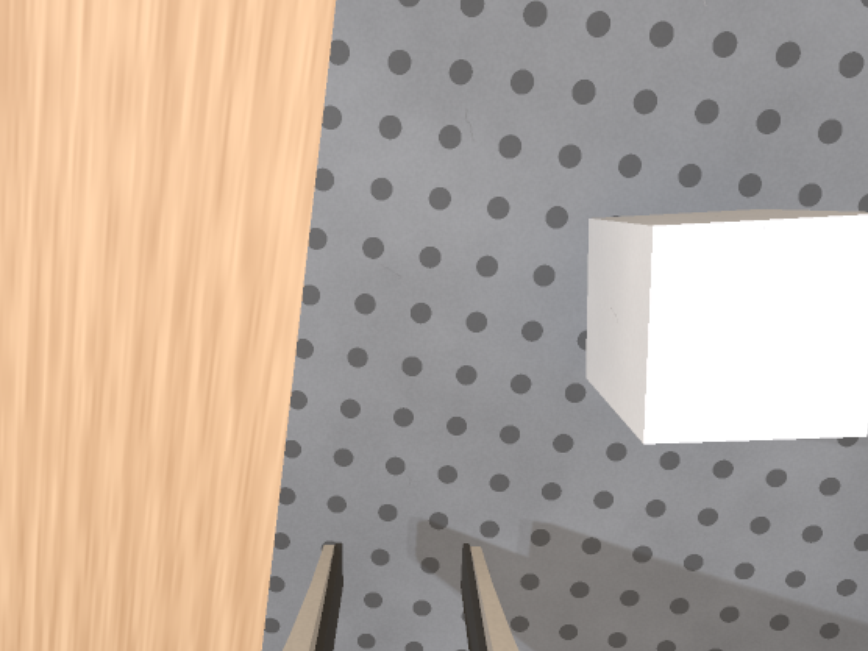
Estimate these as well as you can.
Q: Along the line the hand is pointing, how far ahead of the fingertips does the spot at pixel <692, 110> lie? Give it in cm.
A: 2.8 cm
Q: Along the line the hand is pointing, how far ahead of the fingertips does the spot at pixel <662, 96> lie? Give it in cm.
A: 2.9 cm
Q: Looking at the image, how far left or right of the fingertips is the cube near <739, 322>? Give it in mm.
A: right 59 mm
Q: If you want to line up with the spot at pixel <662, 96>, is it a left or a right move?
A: right
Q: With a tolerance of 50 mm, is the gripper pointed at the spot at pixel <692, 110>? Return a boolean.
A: false
